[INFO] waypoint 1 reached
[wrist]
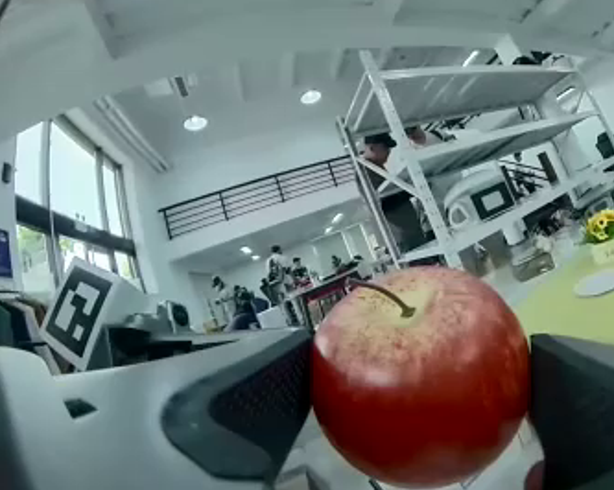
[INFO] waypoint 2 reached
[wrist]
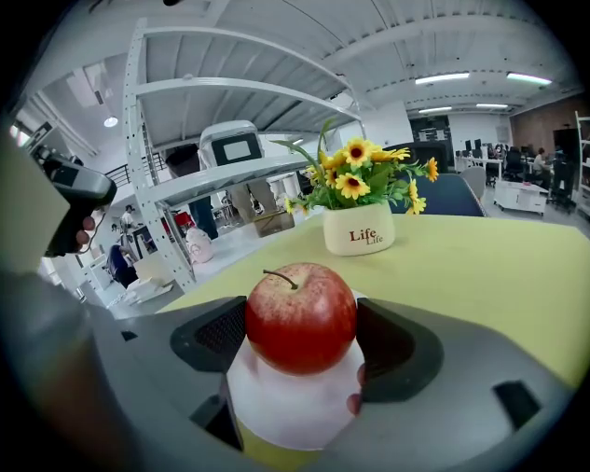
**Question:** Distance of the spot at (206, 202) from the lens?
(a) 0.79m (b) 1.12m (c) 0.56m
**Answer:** (b)

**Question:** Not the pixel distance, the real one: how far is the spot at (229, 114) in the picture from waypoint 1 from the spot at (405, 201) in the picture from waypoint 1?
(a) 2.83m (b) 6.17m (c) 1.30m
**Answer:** (b)

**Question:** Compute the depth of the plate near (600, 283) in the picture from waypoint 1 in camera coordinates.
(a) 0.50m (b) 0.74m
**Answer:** (a)

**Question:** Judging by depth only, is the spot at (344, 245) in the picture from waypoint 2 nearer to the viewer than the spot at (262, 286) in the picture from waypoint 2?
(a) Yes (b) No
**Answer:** (b)

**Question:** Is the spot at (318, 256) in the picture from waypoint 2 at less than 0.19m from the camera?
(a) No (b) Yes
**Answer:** (a)

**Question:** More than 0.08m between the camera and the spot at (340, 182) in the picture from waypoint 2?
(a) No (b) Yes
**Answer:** (b)

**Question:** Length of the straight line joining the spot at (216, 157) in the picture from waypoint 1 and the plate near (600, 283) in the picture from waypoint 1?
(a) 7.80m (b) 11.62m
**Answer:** (a)

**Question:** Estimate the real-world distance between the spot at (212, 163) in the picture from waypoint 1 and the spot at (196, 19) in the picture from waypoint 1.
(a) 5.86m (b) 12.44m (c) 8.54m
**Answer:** (a)

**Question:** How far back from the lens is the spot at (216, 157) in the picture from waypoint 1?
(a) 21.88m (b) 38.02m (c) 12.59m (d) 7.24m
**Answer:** (d)

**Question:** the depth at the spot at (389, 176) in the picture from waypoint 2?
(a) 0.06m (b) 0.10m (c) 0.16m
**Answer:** (c)

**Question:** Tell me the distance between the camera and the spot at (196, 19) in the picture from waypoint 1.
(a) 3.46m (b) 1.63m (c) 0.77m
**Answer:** (b)

